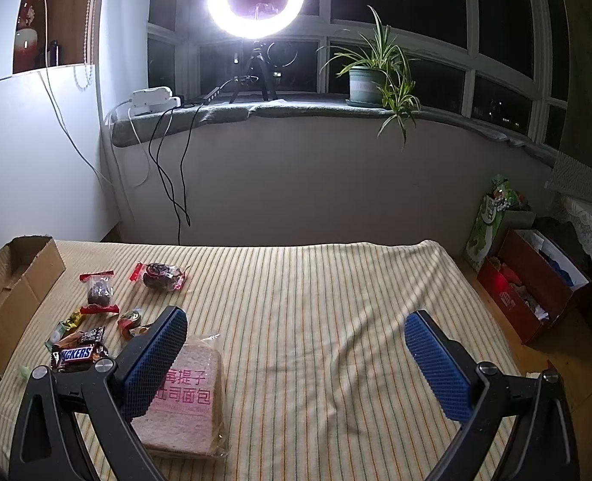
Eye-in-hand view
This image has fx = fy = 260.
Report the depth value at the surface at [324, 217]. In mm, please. It's roughly 718 millimetres from the lens.
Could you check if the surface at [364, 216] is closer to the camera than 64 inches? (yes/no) Yes
